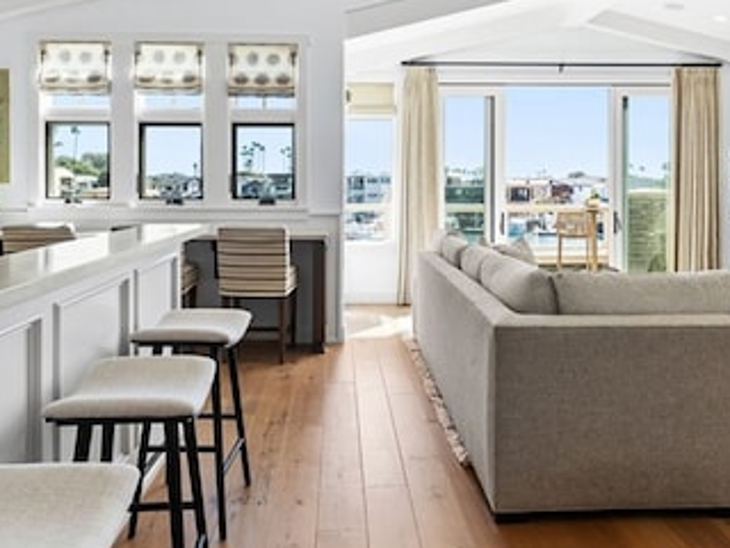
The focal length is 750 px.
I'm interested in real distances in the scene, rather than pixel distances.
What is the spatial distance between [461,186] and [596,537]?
18.4 feet

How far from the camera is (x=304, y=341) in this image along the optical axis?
18.6 feet

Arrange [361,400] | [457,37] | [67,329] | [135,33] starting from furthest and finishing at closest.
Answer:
[457,37] → [135,33] → [361,400] → [67,329]

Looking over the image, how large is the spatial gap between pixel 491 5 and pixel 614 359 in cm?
388

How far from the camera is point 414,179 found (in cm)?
757

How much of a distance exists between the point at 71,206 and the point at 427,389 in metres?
3.13

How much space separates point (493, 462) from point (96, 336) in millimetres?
1416

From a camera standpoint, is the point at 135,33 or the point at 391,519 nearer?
the point at 391,519

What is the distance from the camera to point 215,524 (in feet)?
8.85

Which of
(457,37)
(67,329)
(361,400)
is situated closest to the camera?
(67,329)

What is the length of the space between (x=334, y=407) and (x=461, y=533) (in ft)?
5.12

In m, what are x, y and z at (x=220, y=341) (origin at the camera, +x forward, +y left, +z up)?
(2.60, 0.49, -0.22)

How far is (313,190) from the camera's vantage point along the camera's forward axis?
226 inches

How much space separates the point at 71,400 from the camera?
184 centimetres

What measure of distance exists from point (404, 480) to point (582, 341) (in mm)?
948

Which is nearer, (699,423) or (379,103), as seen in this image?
(699,423)

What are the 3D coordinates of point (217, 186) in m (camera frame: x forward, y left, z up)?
(5.77, 1.14, 0.69)

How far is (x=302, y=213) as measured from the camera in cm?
576

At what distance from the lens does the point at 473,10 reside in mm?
5701

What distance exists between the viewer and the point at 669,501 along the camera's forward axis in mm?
2734

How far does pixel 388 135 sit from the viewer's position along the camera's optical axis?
776cm

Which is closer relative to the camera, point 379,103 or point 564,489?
point 564,489

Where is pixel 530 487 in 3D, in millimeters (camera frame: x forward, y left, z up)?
(2689, -576, -730)
